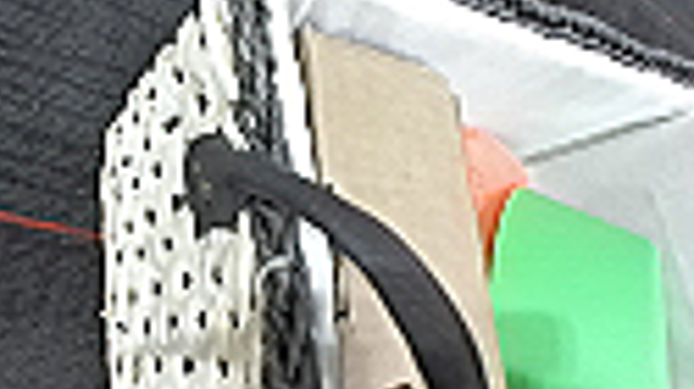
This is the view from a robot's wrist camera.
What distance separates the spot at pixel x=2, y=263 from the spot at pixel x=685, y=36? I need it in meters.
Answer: Looks like 0.851 m.
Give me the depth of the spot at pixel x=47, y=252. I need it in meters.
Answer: Around 0.283 m.
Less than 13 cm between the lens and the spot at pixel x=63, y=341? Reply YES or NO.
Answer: NO.
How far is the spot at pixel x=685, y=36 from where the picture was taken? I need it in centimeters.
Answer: Roughly 71.9 cm.
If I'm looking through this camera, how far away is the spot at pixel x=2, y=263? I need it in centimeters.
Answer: It's about 27.1 cm away.
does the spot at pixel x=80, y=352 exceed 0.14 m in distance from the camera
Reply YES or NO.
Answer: YES.
